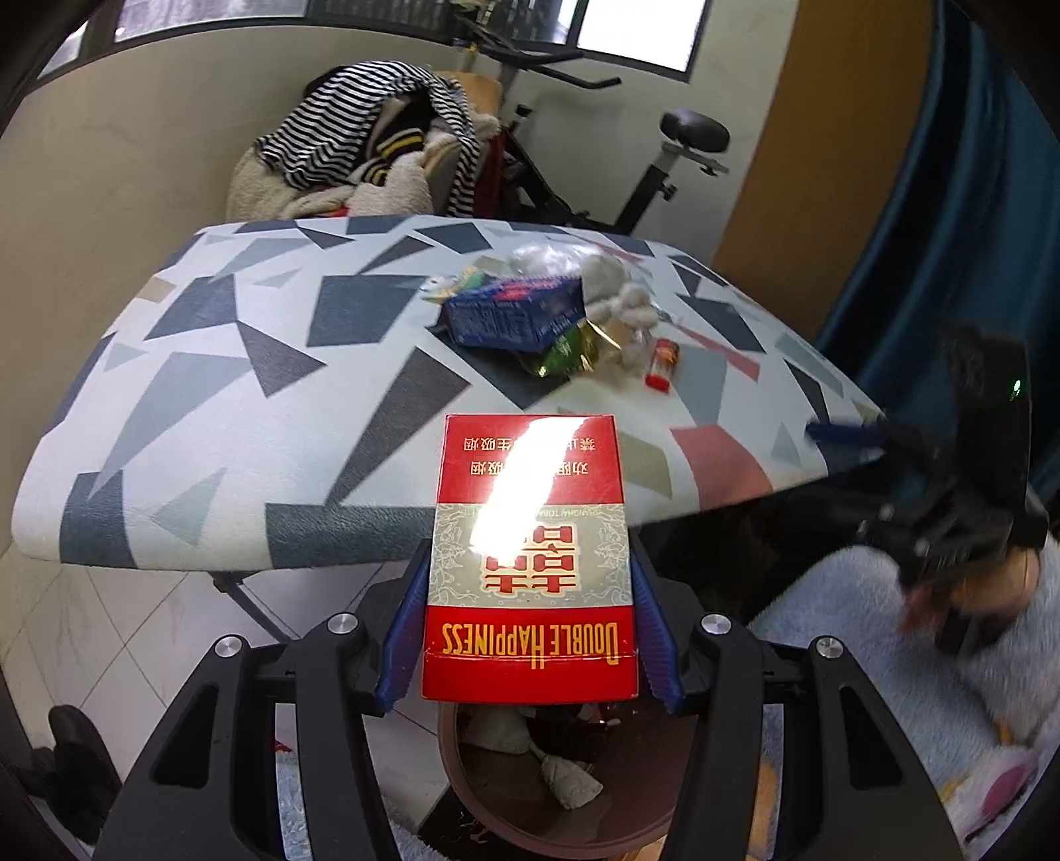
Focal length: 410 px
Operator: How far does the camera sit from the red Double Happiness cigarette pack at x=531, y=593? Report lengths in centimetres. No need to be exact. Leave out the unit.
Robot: 10
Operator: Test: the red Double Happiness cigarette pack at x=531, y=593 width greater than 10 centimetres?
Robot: no
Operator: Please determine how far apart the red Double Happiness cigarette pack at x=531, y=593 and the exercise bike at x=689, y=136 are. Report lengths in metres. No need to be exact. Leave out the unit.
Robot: 1.16
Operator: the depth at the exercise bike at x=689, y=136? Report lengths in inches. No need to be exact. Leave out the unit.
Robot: 31
